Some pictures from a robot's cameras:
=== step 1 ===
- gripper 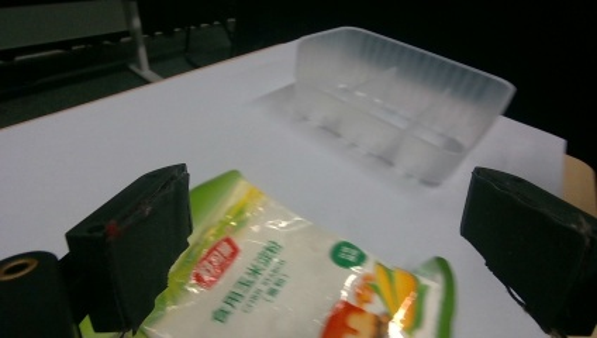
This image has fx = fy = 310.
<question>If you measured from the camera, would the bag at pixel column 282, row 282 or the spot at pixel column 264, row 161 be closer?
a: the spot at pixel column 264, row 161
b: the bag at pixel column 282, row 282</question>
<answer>b</answer>
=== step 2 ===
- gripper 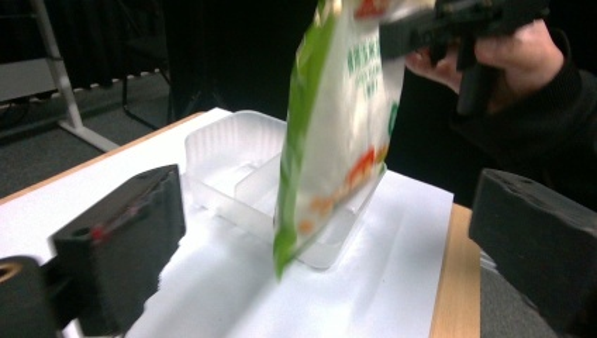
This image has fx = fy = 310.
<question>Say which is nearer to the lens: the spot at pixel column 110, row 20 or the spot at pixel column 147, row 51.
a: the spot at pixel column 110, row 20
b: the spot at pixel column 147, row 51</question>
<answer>b</answer>
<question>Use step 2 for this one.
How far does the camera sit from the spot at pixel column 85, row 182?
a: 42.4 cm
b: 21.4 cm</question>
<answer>a</answer>
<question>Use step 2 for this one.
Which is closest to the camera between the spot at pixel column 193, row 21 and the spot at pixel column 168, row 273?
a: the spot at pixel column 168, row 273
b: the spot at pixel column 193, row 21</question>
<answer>a</answer>
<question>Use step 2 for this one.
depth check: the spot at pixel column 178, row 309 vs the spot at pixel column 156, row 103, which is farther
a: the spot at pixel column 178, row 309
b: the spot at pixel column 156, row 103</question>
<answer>b</answer>
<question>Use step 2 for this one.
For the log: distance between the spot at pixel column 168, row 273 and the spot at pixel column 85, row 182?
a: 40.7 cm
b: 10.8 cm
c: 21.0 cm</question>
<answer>c</answer>
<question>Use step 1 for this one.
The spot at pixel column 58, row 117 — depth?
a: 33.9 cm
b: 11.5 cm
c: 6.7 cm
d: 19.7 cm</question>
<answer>a</answer>
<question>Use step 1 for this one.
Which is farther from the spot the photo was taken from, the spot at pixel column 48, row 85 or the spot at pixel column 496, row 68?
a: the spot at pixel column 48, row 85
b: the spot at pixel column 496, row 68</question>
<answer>a</answer>
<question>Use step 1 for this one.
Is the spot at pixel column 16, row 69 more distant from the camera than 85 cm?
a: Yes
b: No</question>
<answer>a</answer>
